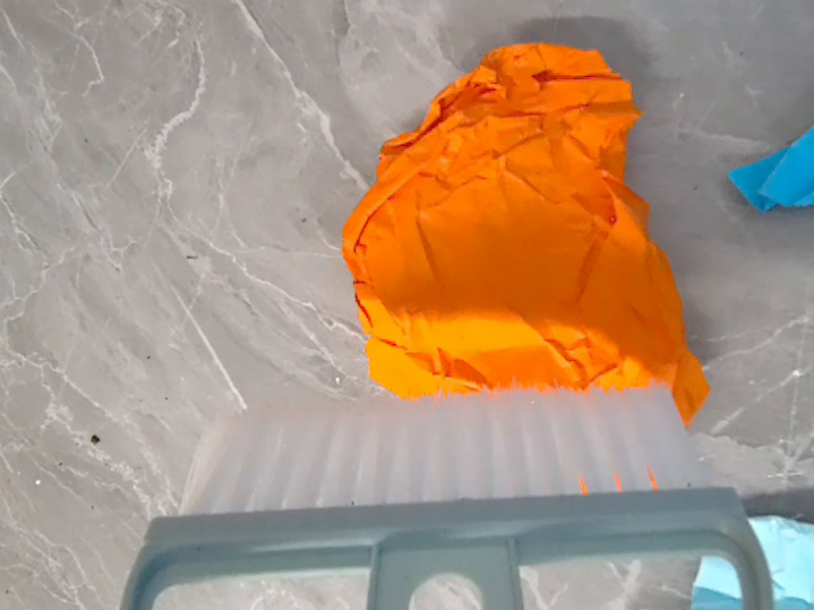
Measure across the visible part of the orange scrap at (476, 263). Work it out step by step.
True span ≈ 8.1 cm
Edge pixels: (356, 294), (646, 221)
Span in pixels = √((646 - 356)² + (294 - 221)²) = 299 px
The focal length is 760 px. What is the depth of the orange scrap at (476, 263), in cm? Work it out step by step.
Depth = focal length · true span / span in pixels = 760 · 8.1 / 299 = 20.6 cm
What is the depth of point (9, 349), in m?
0.27
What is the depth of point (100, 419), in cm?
25.8
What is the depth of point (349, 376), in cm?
23.7
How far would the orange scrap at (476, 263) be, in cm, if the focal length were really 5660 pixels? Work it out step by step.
Depth = focal length · true span / span in pixels = 5660 · 8.1 / 299 = 153.3 cm
